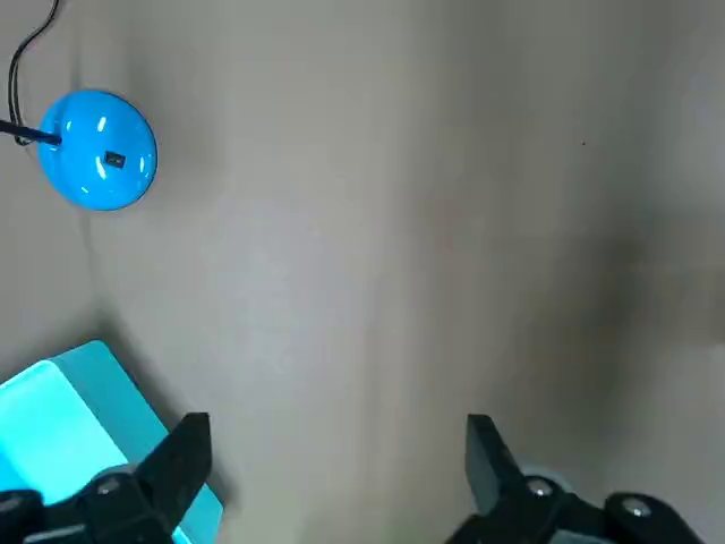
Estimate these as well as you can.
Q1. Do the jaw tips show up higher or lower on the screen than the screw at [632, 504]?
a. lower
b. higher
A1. b

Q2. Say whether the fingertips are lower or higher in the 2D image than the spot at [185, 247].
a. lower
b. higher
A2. a

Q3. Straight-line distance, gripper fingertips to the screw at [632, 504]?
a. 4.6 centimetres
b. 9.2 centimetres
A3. b

